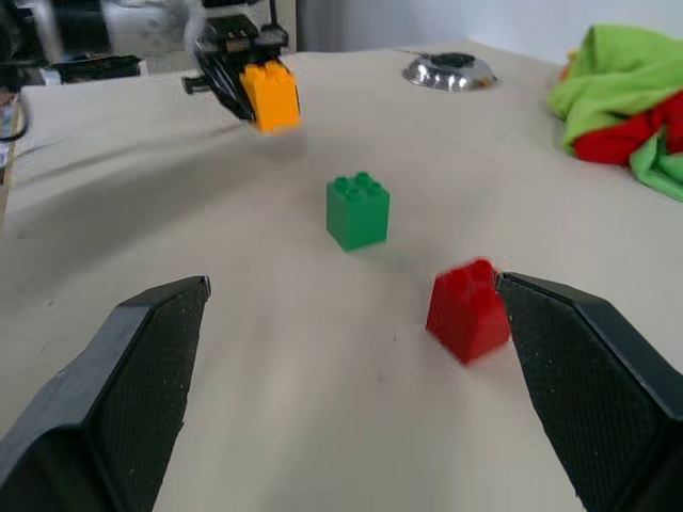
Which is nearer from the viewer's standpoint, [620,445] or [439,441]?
[620,445]

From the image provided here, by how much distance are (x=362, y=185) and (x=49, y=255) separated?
0.217 meters

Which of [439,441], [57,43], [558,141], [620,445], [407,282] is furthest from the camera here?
[558,141]

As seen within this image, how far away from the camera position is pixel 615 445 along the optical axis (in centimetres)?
6.3

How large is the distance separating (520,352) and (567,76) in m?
0.563

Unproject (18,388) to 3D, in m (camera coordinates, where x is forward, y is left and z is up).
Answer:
(0.197, 0.151, -0.064)

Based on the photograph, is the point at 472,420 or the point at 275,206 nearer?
the point at 472,420

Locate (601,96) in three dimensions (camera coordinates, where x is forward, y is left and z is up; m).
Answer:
(0.420, -0.268, 0.159)

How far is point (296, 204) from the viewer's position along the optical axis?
1.088 ft

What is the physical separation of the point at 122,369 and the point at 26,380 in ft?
0.620

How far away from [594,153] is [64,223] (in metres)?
0.466

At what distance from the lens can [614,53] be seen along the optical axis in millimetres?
482

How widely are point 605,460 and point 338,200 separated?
223 millimetres

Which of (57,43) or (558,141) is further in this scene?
(558,141)

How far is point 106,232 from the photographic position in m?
0.305

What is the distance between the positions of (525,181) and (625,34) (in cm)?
27.8

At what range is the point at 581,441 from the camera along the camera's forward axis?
0.070 m

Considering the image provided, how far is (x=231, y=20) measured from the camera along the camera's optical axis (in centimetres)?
34.2

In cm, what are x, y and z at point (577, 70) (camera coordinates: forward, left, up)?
(51.3, -29.8, 22.6)

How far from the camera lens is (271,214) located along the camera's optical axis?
0.320 m

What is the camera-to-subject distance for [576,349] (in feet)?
0.235

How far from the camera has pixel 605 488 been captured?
0.213 feet

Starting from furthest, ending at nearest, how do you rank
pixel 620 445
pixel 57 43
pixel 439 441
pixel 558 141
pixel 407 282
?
pixel 558 141, pixel 57 43, pixel 407 282, pixel 439 441, pixel 620 445
